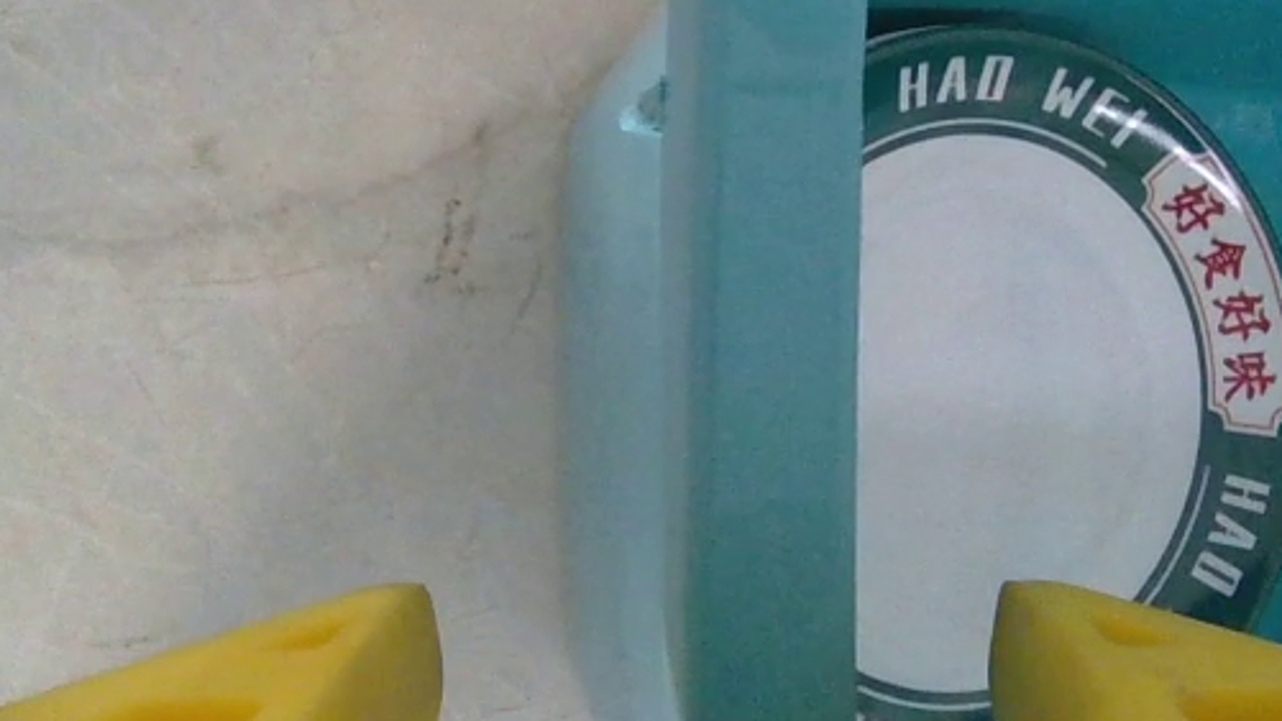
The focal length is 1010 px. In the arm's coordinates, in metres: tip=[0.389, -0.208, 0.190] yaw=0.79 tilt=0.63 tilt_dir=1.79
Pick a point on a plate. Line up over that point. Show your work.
Plate: pixel (1083, 369)
Where the gripper would land: (715, 636)
Offset right in the picture ≈ 0.152 m
Offset up in the picture ≈ 0.016 m
Picture right, in the arm's axes = (cos(yaw), sin(yaw)) = (cos(0.79), sin(0.79)) = (0.704, 0.710)
Picture up, in the arm's axes = (-sin(yaw), cos(yaw)) = (-0.710, 0.704)
Move = offset right * picture right + offset up * picture up = 0.152 * (0.704, 0.710) + 0.016 * (-0.710, 0.704) = (0.096, 0.119) m
New position = tip + move = (0.389, -0.208) + (0.096, 0.119) = (0.485, -0.089) m
Length of the move = sqrt(0.096^2 + 0.119^2) = 0.153 m
Lined up to begin with (within 0.02 m)? 0.153 >= 0.02, so no
